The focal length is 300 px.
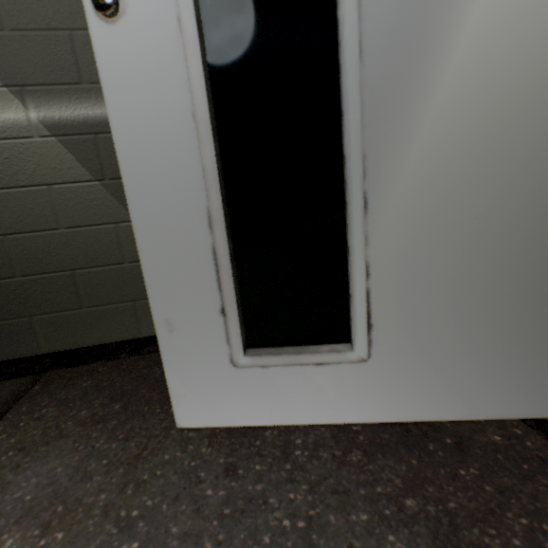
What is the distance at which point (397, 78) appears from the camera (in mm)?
530

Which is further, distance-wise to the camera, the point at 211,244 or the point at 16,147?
the point at 16,147

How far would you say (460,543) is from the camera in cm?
50

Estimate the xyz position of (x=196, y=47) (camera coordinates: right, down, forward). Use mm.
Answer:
(-138, -409, 540)

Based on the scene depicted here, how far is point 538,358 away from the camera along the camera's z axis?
66 centimetres

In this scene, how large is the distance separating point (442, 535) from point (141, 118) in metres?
0.92

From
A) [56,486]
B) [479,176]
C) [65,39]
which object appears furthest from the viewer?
[65,39]

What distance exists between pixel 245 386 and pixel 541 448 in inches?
25.9

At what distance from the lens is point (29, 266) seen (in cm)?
123

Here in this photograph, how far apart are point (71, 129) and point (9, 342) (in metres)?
0.90

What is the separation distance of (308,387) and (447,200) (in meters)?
0.51

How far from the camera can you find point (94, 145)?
115 cm

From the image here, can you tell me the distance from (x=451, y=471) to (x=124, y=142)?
0.94 m

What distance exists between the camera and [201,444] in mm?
762

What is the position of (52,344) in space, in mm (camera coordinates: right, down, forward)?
(-927, 294, 1325)

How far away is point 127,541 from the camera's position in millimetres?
571

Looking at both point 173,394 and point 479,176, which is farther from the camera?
point 173,394

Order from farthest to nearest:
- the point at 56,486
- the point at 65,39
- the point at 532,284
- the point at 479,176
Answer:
the point at 65,39 > the point at 56,486 > the point at 532,284 > the point at 479,176

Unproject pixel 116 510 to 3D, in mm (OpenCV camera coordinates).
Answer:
(-311, 468, 630)

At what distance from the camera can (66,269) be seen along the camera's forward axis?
4.11 ft

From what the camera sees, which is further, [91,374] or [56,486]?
[91,374]

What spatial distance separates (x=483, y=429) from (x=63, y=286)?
1.49 meters

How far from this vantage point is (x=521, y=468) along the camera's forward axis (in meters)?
0.60
